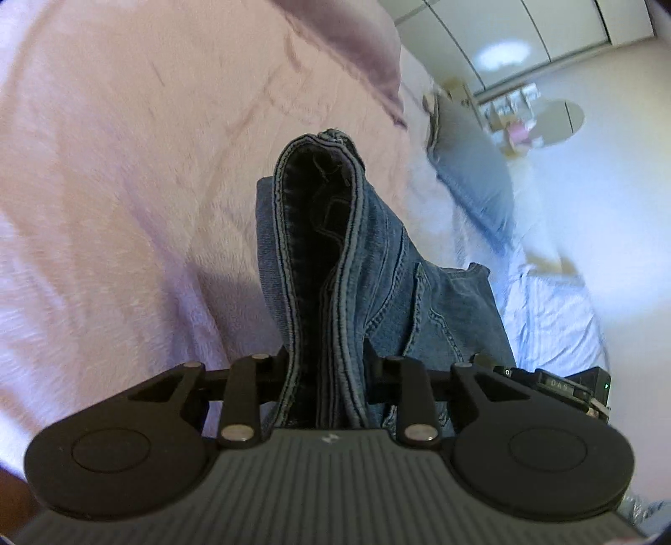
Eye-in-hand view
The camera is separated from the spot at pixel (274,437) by six centimetres.
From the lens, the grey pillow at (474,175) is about eighty-one centimetres away.
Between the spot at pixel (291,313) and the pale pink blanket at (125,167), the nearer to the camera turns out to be the spot at pixel (291,313).
